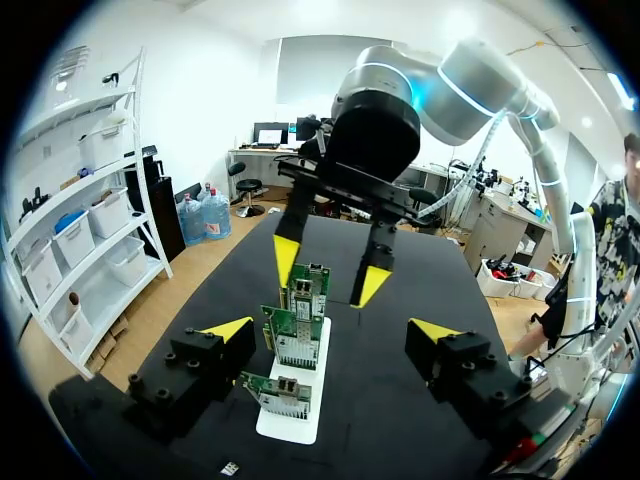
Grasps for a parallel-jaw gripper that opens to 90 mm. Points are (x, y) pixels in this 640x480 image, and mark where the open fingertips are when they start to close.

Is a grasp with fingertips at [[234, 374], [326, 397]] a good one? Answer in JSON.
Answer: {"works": true}

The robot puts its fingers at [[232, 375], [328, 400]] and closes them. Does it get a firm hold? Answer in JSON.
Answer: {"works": true}

